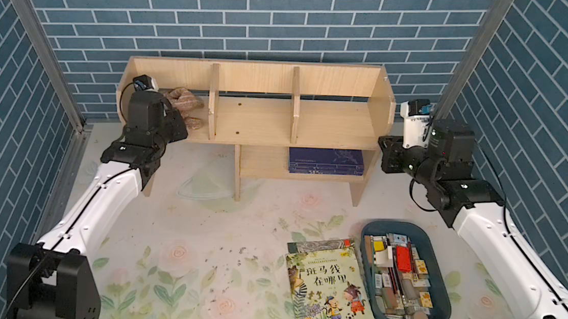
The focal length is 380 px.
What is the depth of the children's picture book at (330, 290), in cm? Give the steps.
Physical size ≈ 16.8 cm
Endpoints: (295, 295), (366, 284)
Size in pixels = √((366 − 295)² + (295 − 284)²) = 72 px
Distance = focal length × physical size ÷ size in pixels = 380 × 16.8 ÷ 72 = 88.7 cm
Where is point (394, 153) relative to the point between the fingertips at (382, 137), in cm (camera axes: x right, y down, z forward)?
-1.5, 3.4, -10.1
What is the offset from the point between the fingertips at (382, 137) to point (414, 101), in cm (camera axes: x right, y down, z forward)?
1.7, -6.3, -11.8
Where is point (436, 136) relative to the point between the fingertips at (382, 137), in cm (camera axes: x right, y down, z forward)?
1.5, 0.6, -20.0
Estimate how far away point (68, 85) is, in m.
1.15
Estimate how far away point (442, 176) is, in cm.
61.1
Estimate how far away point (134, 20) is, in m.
1.00
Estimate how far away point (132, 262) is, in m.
0.92
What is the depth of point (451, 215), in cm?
57.3
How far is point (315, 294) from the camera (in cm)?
86.6
